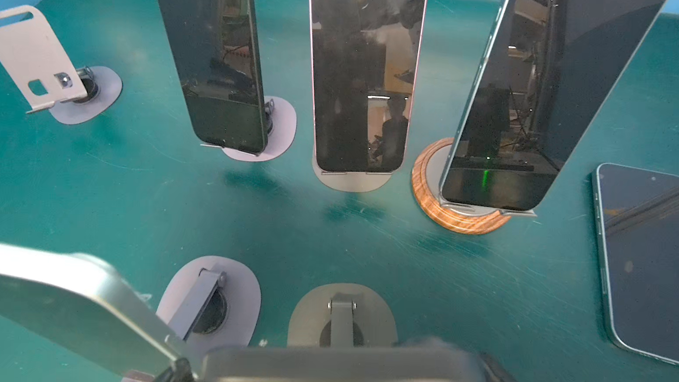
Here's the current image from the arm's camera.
Question: Which way, right or left, should a helper shove the silver phone seen at (38,298), as seen by the camera, so the gap between it and the gripper grows?
Answer: Left.

Question: If an object sitting exactly at the photo's centre swapped places with the front-row phone stand seen at (211,298), which way would that object move, left or right?
Answer: Left.

Question: Someone directly behind the camera, looking where it looks, wants to face the silver phone seen at (38,298). Should they turn left or right?
Answer: Left.

